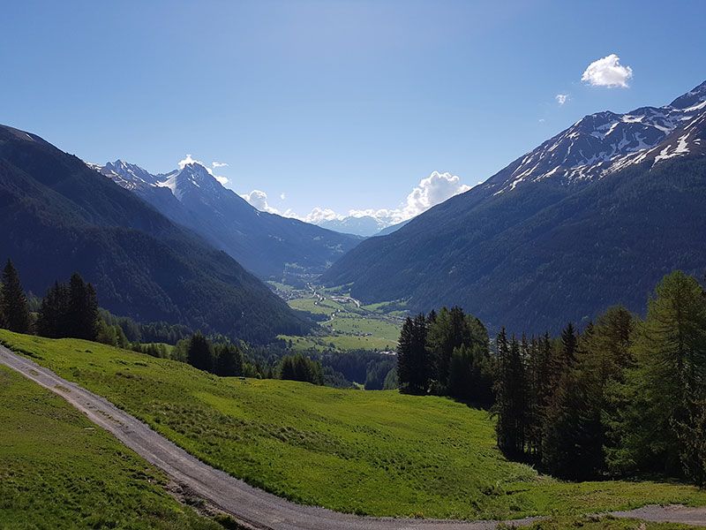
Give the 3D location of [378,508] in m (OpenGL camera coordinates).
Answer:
(1.67, -16.14, -30.12)

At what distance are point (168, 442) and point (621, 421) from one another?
40758 millimetres

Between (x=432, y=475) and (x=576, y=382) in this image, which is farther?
(x=576, y=382)

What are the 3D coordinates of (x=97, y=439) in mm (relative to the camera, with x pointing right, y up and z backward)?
(-18052, -12315, -32062)

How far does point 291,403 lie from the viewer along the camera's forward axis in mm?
60844

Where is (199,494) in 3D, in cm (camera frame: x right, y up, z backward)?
(-943, -1403, -2780)

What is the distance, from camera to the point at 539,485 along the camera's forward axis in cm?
4131

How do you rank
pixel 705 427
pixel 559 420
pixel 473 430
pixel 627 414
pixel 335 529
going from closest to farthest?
pixel 335 529 → pixel 705 427 → pixel 627 414 → pixel 559 420 → pixel 473 430

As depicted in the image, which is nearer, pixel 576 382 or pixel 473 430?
pixel 576 382

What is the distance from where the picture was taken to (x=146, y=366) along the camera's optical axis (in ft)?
208

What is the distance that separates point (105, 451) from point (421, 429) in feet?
139

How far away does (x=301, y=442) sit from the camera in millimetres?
42188

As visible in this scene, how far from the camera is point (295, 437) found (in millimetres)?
42938

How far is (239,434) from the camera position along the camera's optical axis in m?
39.6

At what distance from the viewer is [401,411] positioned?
73.8 metres

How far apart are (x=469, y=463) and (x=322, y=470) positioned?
20.5 m

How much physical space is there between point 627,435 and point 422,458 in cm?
1878

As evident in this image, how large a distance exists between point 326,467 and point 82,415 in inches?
796

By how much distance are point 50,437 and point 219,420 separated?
47.9ft

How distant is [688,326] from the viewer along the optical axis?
37906mm

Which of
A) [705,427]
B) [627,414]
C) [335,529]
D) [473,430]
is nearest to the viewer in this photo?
[335,529]

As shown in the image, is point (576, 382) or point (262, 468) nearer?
point (262, 468)

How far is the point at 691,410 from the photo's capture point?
3575 cm
